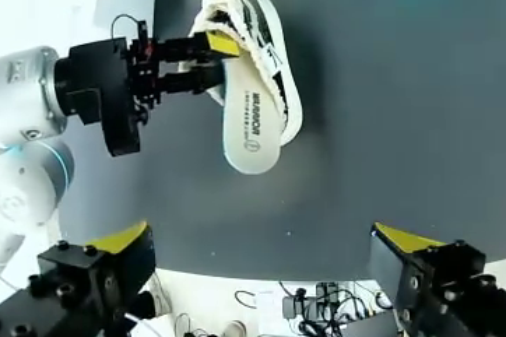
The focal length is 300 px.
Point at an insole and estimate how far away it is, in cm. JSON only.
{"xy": [253, 126], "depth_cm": 29.8}
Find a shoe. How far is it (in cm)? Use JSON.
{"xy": [231, 336], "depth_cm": 115.5}
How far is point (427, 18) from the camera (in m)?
0.310
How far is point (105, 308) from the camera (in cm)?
6.5
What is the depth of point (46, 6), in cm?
60.5
